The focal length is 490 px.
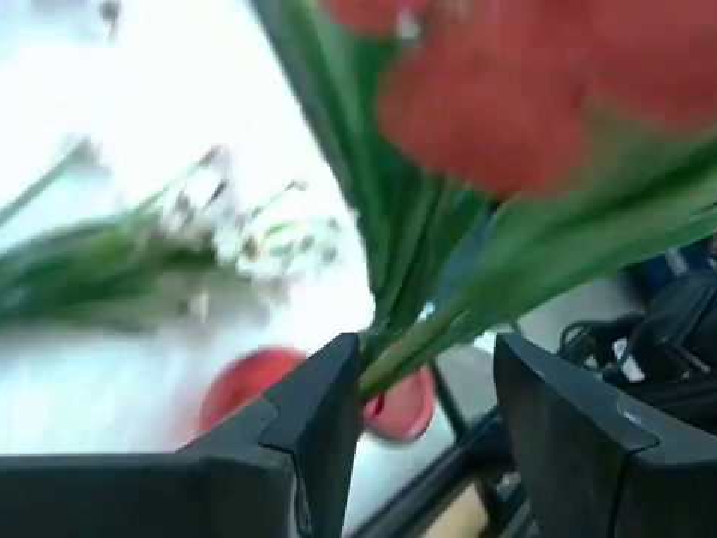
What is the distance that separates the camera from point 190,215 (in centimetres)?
22.7

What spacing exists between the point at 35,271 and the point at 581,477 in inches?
8.06

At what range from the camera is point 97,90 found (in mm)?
263

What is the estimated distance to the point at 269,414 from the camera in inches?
2.72

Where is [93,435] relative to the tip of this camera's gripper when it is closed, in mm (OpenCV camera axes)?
(-121, 46, 87)

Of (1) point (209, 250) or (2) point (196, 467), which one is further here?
(1) point (209, 250)

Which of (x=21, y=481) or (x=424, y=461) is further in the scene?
(x=424, y=461)

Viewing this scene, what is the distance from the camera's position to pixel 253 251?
0.780 ft

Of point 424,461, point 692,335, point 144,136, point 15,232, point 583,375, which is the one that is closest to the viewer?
point 583,375

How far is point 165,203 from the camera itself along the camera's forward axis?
0.22m

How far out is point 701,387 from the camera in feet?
0.73

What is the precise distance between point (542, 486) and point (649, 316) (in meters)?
0.42

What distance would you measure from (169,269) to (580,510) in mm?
200

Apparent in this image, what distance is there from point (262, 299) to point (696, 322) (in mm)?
362

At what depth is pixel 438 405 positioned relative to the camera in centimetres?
33.6

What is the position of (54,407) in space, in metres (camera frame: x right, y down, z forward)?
(-0.117, 0.054, 0.191)

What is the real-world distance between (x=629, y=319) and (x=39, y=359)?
18.40 inches

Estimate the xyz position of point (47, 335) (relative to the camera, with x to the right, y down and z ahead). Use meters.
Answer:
(-0.125, 0.027, 0.200)

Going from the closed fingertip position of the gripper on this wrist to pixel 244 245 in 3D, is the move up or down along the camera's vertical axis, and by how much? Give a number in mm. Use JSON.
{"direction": "up", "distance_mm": 31}

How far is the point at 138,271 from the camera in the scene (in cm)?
21.6

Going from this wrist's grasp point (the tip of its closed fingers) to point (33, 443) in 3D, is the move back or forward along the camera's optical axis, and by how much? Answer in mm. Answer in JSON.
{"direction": "forward", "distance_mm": 74}

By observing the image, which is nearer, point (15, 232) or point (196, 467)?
point (196, 467)

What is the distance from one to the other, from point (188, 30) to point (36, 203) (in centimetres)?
17.3

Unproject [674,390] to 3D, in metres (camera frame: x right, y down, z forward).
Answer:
(0.161, 0.062, 0.236)

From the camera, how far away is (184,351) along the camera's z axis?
0.23 metres

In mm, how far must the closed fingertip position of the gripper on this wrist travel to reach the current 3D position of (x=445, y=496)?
218

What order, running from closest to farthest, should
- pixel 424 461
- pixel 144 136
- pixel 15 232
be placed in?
pixel 15 232 < pixel 144 136 < pixel 424 461
